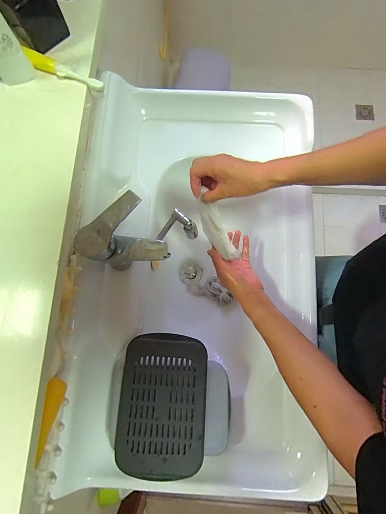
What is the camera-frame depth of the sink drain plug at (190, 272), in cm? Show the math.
Edges: (188, 259), (188, 284)
Real size across the view ~ 6.8 cm
Size in the image = 284 - 259 = 25 px
Focal length ~ 260 px
Depth = focal length * real size / size in the image = 260 * 6.8 / 25 = 70.7 cm
